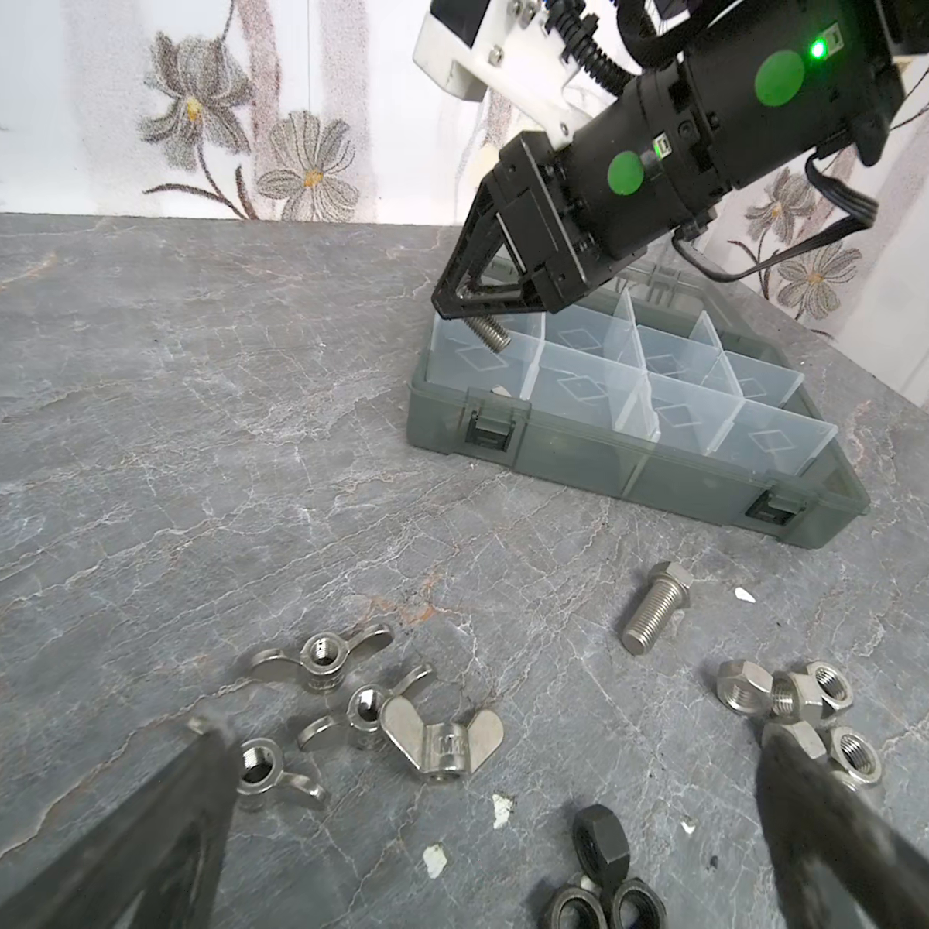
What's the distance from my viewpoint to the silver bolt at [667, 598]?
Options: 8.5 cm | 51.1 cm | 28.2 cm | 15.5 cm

28.2 cm

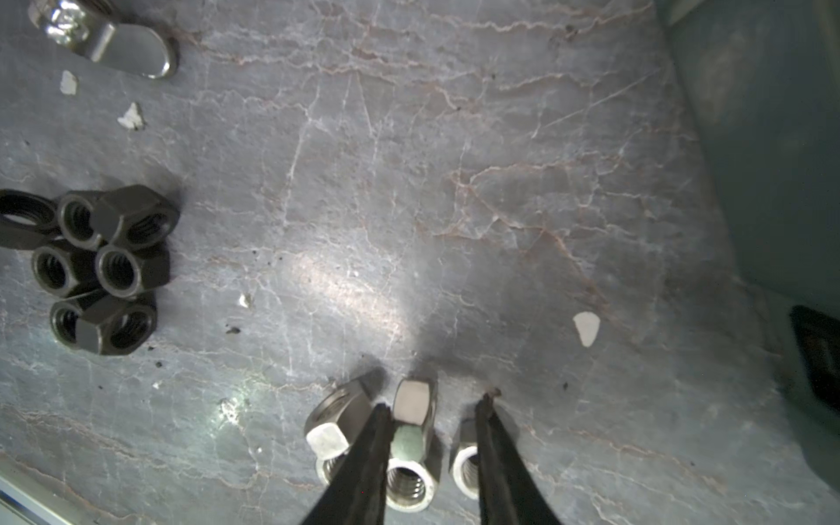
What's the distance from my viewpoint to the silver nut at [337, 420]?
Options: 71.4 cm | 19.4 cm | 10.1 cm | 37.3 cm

10.1 cm

